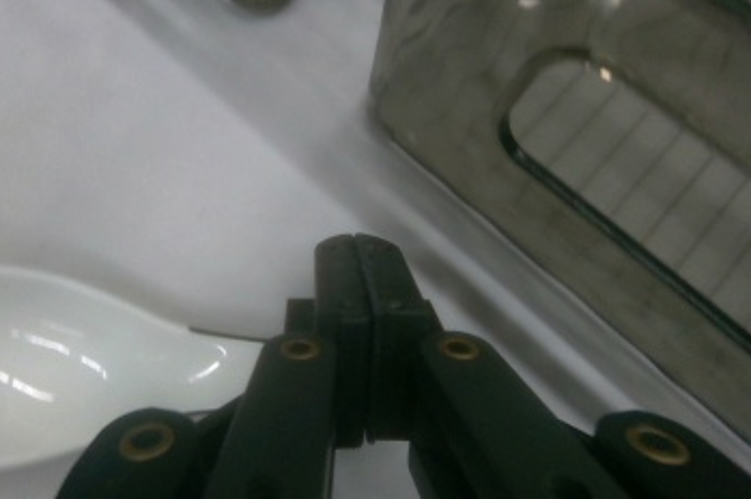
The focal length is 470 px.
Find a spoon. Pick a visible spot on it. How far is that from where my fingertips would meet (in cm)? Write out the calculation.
Where the fingertips would meet: at (348, 268), depth ~ 11.2 cm
Spoon: at (9, 358), depth ~ 9.3 cm
Ahead = object depth - fingertip depth = 9.3 - 11.2 = -1.9 cm
Right of the fingertips ~ -6.9 cm
Down from the fingertips ~ 1.7 cm
Distance = sqrt(ahead**2 + right**2 + down**2) = sqrt((-1.9)**2 + (-6.9)**2 + 1.7**2) = 7.4 cm
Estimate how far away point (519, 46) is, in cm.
7.3
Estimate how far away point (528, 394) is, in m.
0.06
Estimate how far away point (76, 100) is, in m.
0.13
